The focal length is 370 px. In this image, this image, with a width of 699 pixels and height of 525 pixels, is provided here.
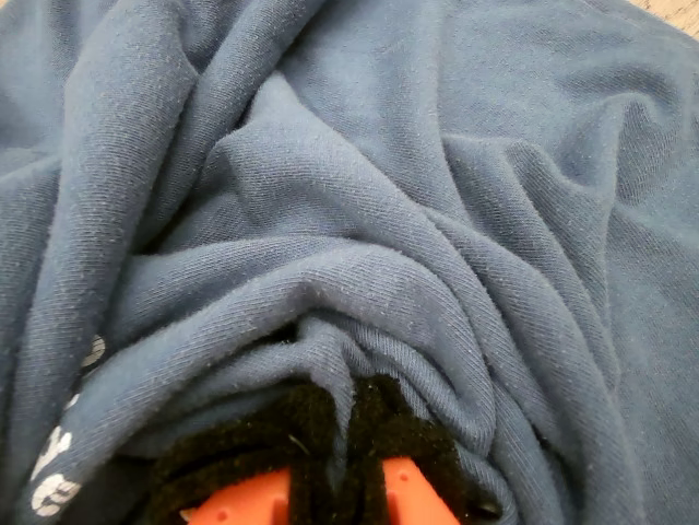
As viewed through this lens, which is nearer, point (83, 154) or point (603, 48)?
point (83, 154)

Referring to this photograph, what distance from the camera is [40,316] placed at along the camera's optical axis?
83 millimetres

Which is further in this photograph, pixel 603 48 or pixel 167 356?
pixel 603 48

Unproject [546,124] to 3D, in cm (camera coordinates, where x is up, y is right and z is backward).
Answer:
(4.5, 7.4, -12.1)

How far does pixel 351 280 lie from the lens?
9.1cm

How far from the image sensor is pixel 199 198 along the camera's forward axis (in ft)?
0.374

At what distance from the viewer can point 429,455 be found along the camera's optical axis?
0.265ft

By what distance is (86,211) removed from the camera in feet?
0.281

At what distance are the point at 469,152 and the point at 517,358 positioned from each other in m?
0.061

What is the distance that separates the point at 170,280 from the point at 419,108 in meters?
0.090

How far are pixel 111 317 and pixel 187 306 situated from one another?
0.74 inches

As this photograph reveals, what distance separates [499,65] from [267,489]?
14.7 centimetres

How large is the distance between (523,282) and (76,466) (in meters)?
0.112

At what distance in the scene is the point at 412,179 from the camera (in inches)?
4.35

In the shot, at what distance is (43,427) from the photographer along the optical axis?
0.083 meters

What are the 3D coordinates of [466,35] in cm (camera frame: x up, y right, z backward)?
(8.2, 5.3, -13.4)

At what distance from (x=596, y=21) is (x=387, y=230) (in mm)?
109

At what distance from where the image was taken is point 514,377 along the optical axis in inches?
3.69

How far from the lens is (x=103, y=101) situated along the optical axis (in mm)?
89

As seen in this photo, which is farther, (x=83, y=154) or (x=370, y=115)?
(x=370, y=115)

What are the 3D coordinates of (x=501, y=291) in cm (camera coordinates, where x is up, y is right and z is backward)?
(-0.8, 4.7, -9.5)
